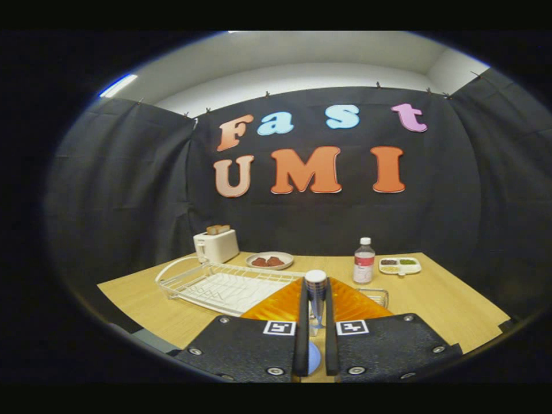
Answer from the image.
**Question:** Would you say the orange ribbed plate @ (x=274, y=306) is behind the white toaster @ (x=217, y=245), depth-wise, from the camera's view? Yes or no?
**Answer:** No.

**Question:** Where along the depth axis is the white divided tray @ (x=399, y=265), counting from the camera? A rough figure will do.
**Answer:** Judging by eye, the white divided tray @ (x=399, y=265) is 55 centimetres from the camera.

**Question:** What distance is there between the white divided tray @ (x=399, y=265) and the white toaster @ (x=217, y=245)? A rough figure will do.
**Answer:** A string stretched from the white divided tray @ (x=399, y=265) to the white toaster @ (x=217, y=245) would measure 73 centimetres.

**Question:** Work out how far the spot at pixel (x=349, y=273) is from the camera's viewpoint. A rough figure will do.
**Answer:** The depth at the spot at pixel (x=349, y=273) is 59 centimetres.

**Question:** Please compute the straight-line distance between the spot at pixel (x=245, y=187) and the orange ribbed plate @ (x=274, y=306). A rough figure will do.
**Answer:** The real-world distance between the spot at pixel (x=245, y=187) and the orange ribbed plate @ (x=274, y=306) is approximately 95 centimetres.

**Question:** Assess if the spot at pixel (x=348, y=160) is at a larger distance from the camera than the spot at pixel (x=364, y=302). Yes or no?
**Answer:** Yes.

